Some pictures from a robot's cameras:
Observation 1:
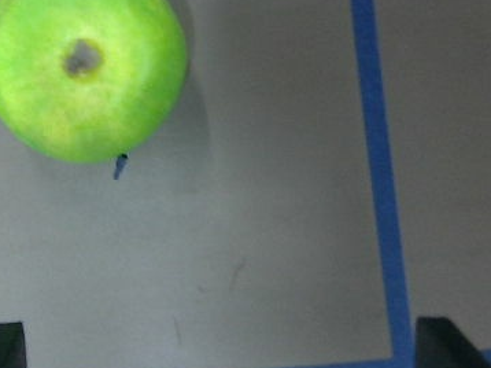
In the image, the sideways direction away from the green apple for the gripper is right.
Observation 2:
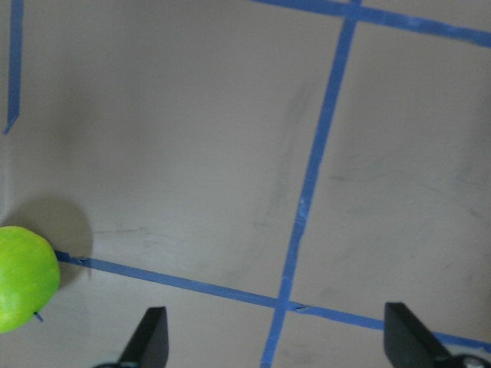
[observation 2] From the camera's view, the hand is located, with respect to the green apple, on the right.
